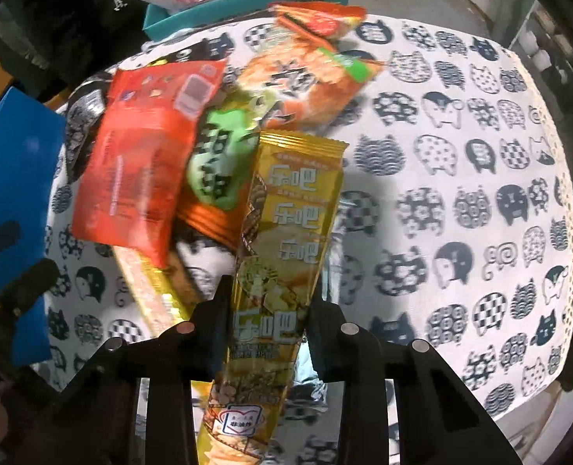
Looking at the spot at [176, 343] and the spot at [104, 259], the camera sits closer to the spot at [176, 343].
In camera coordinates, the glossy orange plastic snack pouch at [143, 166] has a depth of 0.12 m.
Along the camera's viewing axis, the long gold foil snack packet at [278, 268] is 0.09 m out.
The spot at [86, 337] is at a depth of 0.15 m.
